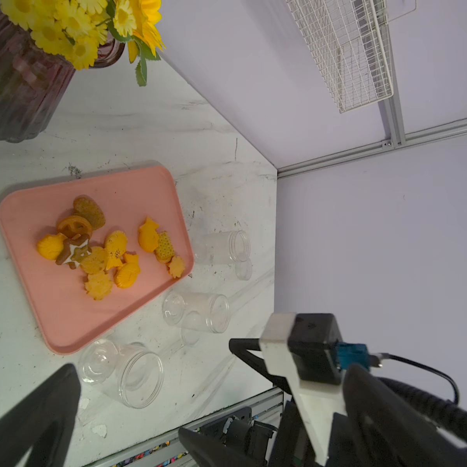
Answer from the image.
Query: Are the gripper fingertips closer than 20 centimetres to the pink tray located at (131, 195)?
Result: Nope.
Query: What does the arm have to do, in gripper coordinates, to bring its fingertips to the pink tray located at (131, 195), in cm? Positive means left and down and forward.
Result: (15, 8, 39)
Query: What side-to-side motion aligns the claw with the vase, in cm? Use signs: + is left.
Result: 20
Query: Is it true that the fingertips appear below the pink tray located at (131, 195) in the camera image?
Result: Yep.
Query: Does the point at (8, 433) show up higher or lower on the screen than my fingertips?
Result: Lower.
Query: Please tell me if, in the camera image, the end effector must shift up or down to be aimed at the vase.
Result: up
